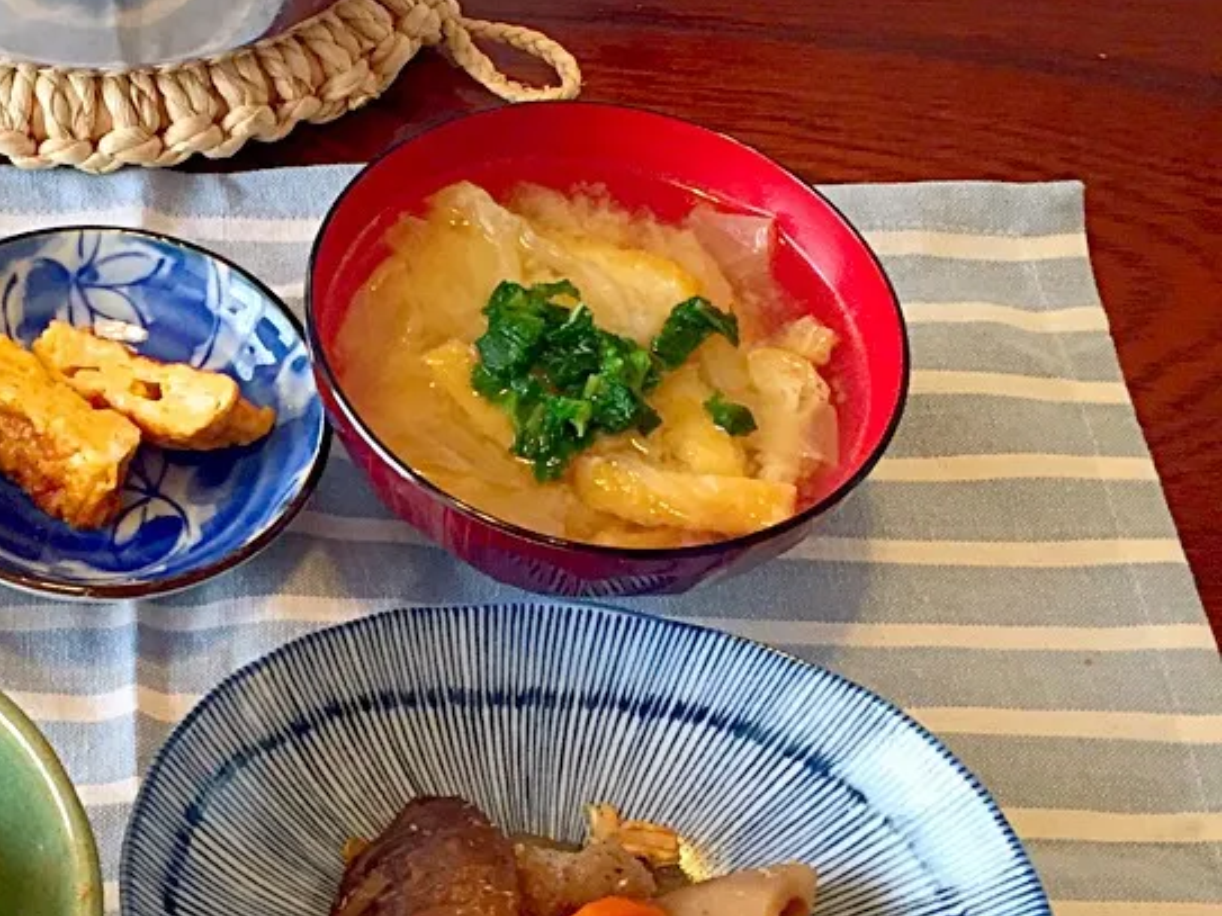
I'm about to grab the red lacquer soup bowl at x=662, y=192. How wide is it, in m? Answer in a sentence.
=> I'd estimate 0.118 meters.
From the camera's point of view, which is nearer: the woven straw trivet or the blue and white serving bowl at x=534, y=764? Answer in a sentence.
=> Pretty sure it's the blue and white serving bowl.
